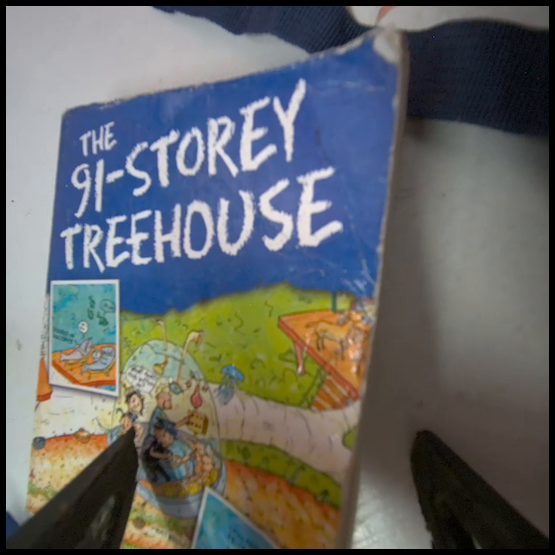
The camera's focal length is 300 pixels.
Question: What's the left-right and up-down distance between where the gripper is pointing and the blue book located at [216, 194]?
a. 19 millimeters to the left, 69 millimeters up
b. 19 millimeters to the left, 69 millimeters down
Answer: a

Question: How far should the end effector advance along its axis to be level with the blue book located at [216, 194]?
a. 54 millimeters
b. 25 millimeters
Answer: b

